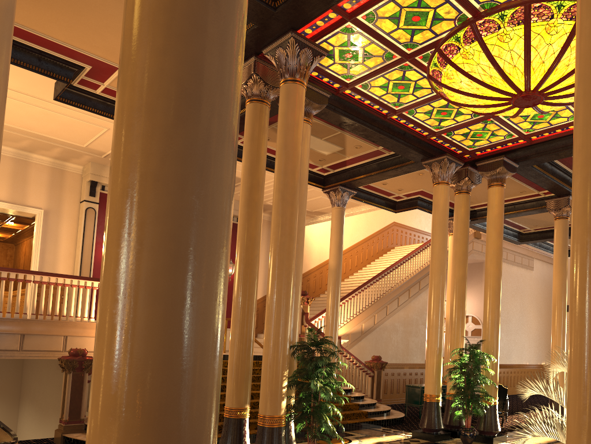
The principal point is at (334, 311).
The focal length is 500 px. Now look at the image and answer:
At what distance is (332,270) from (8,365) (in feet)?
38.7

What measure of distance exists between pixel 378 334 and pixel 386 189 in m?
4.59

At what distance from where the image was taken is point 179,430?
1.31 metres

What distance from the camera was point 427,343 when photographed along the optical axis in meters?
10.5

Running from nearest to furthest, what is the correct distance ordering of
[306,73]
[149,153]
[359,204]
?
1. [149,153]
2. [306,73]
3. [359,204]

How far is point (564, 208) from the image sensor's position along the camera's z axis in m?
12.9

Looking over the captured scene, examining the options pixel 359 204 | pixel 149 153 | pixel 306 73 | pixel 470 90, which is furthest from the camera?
pixel 359 204

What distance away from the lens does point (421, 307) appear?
1756 cm

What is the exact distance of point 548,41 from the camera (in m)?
6.40

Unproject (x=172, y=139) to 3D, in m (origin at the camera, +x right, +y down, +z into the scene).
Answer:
(-0.43, -0.45, 1.32)

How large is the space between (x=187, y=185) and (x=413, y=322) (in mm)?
16237

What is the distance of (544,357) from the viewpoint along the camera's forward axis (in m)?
24.4

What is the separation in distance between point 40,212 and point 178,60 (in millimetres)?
13494

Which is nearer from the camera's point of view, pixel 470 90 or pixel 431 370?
pixel 470 90

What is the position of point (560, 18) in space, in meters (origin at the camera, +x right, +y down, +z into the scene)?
(2.72, -3.60, 6.16)

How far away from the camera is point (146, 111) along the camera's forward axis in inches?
52.1

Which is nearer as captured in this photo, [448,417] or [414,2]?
[414,2]

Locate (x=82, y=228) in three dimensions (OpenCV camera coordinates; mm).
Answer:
(-6641, -2179, 13122)

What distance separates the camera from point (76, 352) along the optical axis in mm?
8558

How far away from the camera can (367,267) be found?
818 inches

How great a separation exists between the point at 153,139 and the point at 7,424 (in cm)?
1899

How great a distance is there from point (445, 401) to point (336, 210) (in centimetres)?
613

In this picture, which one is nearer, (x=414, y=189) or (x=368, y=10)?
(x=368, y=10)
